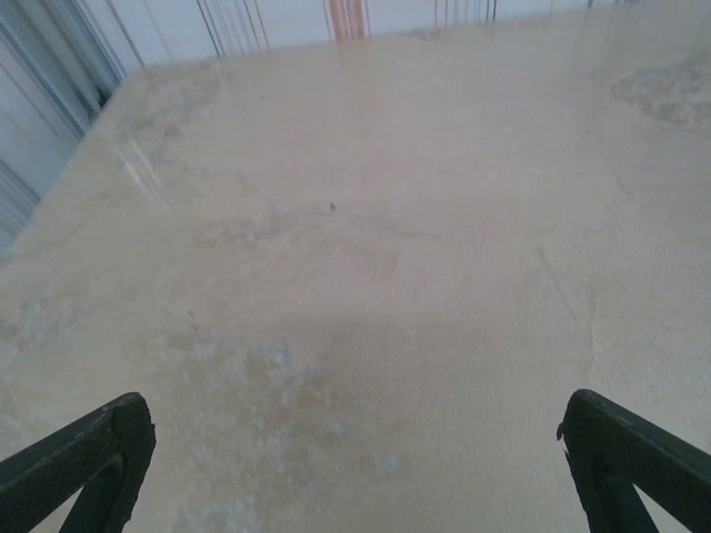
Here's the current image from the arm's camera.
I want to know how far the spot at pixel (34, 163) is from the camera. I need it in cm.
41.3 centimeters.
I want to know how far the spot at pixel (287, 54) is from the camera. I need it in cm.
43.6 centimeters.
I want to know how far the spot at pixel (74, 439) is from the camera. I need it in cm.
7.4 centimeters.
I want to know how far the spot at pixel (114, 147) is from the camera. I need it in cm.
38.2 centimeters.
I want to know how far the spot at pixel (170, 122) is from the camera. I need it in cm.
39.2 centimeters.
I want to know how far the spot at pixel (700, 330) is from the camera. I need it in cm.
20.2 centimeters.
